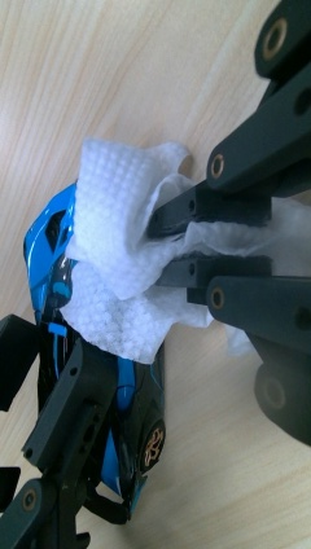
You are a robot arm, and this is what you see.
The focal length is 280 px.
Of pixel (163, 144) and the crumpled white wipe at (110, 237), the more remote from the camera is pixel (163, 144).
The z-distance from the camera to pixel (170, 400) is fourteen centimetres.
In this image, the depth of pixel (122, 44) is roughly twelve centimetres.
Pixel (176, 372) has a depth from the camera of thirteen centimetres.
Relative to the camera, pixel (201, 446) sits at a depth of thirteen centimetres.
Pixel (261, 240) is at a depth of eight centimetres.
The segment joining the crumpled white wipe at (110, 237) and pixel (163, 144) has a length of five centimetres.
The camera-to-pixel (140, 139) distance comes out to twelve centimetres.
